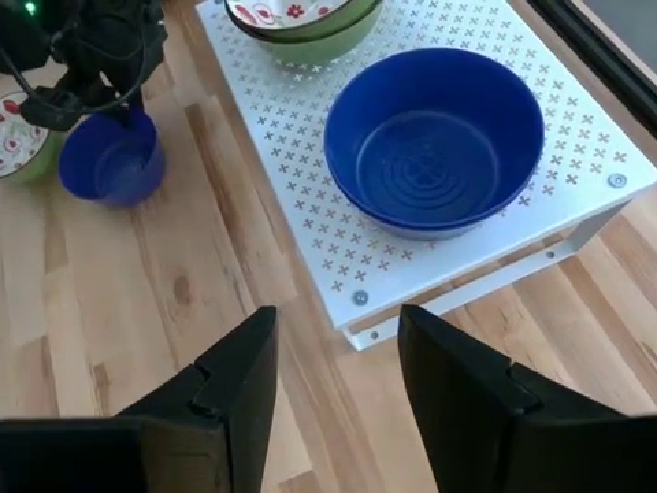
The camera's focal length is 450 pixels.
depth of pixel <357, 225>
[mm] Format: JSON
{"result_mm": 294}
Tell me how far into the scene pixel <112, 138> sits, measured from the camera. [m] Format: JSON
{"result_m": 0.504}
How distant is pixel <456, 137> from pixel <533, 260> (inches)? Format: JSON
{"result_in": 6.7}
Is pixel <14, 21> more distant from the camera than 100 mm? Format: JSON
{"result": true}
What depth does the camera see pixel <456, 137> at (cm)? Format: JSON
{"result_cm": 29.1}
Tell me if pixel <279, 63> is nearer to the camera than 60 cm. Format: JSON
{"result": true}
